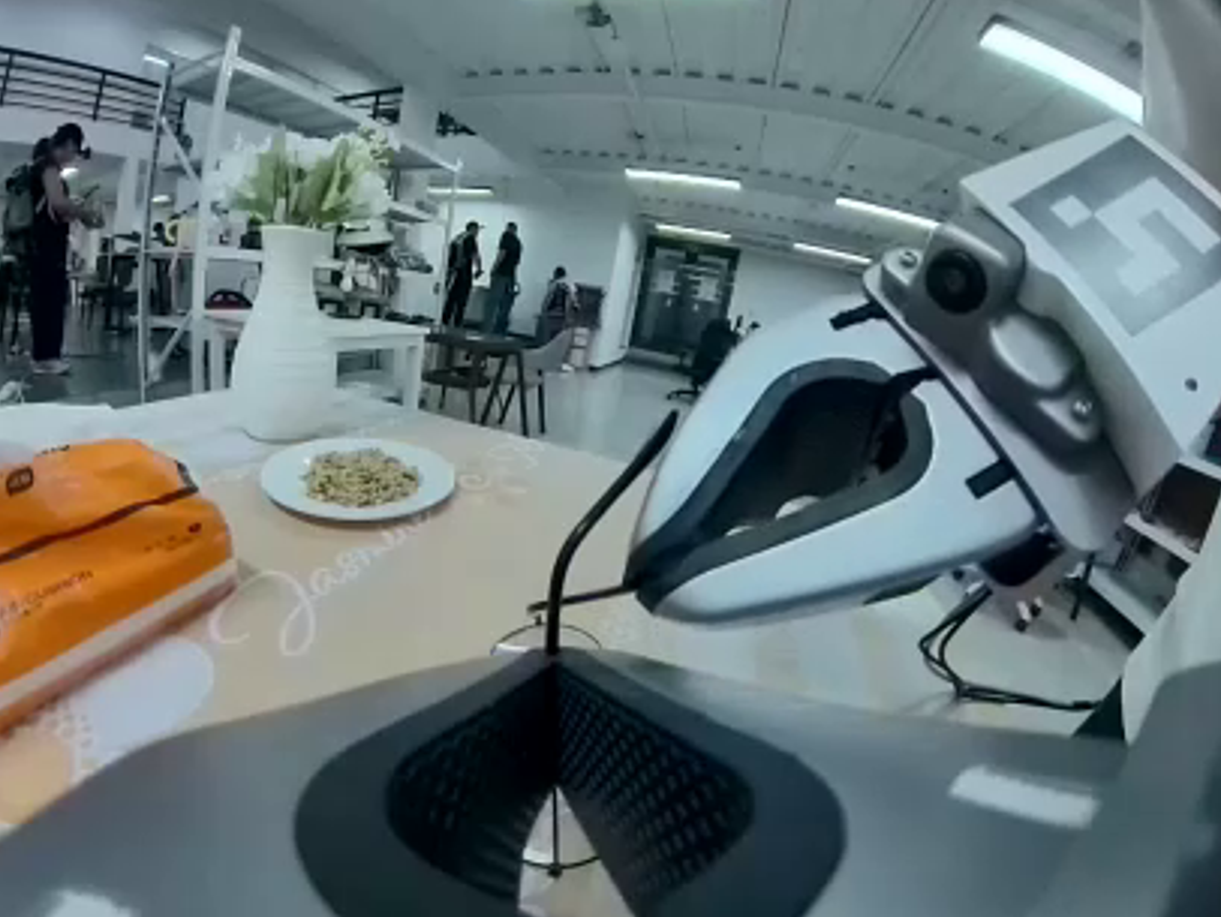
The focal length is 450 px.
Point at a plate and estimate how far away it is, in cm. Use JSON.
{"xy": [284, 479], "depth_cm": 31.3}
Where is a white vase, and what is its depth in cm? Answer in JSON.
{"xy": [278, 377], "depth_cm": 38.0}
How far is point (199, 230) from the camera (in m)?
1.55
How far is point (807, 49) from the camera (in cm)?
221.5
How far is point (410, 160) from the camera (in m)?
2.96
